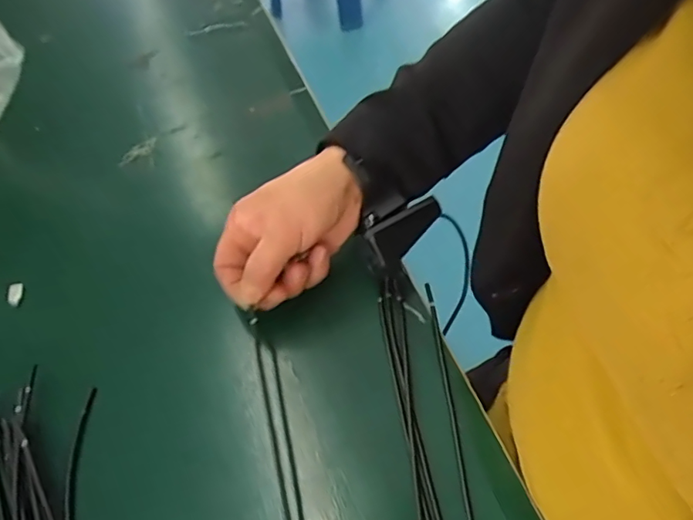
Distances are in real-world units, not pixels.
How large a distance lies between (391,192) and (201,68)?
0.41 m

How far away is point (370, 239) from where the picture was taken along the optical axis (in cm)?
34.3

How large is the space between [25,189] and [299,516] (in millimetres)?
487

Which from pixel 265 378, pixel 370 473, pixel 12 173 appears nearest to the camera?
pixel 370 473

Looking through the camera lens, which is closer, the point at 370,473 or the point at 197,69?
the point at 370,473

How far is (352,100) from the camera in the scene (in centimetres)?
261.4

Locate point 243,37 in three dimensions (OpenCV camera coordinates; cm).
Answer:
(-12.5, -27.1, 62.8)

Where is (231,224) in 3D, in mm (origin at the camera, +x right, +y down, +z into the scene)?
(-76, -24, 342)

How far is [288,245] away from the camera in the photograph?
324 millimetres

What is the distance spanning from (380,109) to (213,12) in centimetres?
39.0

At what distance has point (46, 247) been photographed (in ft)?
2.15

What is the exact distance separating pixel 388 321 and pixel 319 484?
0.379ft

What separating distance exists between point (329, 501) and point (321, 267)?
14.6 centimetres

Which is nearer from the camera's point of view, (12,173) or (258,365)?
(258,365)

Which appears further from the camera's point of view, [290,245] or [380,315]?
[380,315]

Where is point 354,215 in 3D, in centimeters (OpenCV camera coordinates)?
(0.5, -3.0, 34.9)

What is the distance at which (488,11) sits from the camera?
361mm

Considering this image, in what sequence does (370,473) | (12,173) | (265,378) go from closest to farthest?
(370,473)
(265,378)
(12,173)

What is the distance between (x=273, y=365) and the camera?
1.160 ft

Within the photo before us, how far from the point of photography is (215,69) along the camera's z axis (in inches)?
26.20

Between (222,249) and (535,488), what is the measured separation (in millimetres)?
237

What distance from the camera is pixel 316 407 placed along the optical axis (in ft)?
1.10

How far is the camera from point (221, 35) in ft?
2.00
